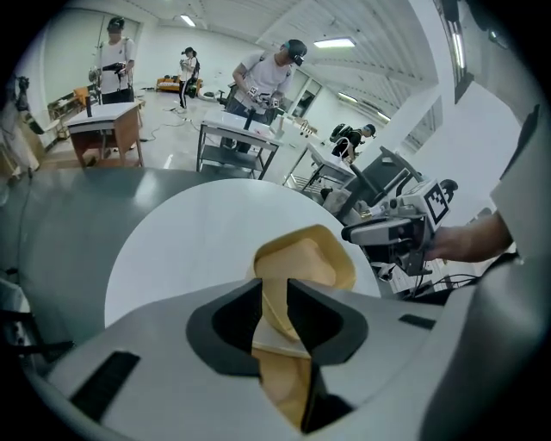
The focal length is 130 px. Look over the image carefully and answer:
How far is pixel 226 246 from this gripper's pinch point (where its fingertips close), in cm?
10.5

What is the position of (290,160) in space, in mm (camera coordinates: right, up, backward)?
(365, 1332, -2813)

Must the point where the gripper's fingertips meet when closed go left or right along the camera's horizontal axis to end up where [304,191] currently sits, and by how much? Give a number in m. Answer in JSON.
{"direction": "right", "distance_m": 0.389}

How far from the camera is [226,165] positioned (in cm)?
146.7

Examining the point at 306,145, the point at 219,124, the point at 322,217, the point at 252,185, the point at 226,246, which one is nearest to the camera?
the point at 226,246

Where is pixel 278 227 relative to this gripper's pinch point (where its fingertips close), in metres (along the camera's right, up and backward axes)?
(-0.001, 0.036, -0.134)

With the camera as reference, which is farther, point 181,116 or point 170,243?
point 181,116

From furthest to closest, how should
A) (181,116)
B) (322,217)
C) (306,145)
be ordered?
(181,116), (306,145), (322,217)

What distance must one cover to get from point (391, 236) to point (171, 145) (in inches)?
94.55

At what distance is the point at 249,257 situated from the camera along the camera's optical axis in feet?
0.616

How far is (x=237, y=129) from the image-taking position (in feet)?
2.823

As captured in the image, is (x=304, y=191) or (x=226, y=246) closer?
(x=226, y=246)

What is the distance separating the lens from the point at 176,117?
1.928 meters

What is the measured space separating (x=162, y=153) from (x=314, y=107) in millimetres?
6369

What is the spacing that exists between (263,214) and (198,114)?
12.321ft

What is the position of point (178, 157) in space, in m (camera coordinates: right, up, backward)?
(-1.265, 0.814, -1.394)

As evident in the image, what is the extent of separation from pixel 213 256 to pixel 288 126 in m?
3.853

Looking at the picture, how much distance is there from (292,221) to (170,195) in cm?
105.4

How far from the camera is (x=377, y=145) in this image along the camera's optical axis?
1.310m

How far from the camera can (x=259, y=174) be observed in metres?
1.687

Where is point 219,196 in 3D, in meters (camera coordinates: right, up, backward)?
(-0.098, 0.039, -0.218)

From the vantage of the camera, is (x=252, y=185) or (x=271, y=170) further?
(x=271, y=170)

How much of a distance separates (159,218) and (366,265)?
1.447 feet

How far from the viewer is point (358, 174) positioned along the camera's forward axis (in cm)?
65.5

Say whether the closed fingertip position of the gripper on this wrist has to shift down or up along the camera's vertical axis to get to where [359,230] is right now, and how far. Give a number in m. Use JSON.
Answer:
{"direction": "up", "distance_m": 0.035}

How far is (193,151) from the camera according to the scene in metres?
1.574

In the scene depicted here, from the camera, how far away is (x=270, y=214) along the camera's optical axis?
0.253 meters
